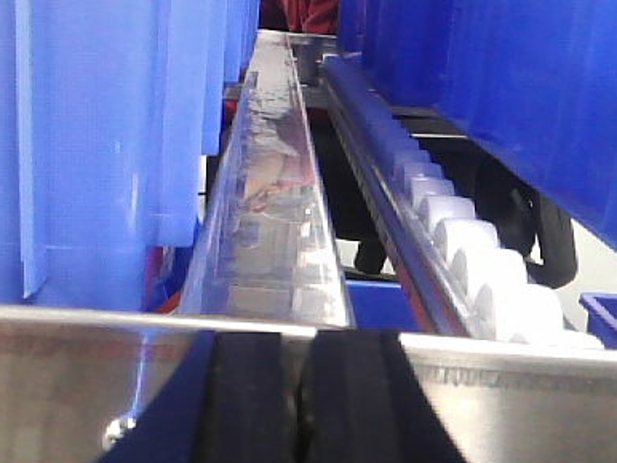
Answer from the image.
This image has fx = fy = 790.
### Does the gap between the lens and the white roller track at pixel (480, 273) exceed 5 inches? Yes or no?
yes

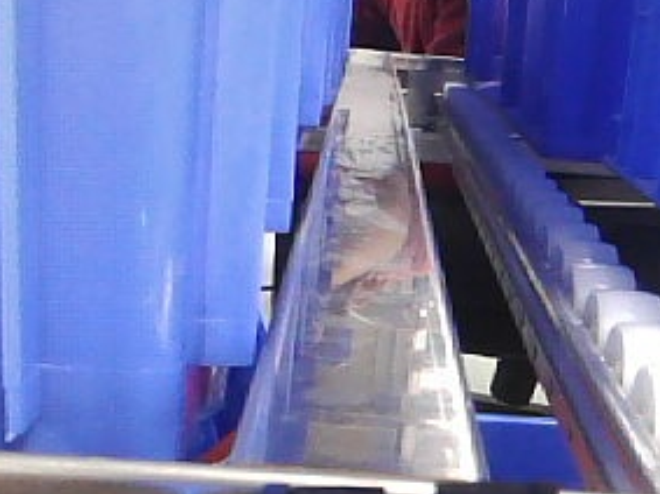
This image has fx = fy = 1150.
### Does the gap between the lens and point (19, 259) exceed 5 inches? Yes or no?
yes

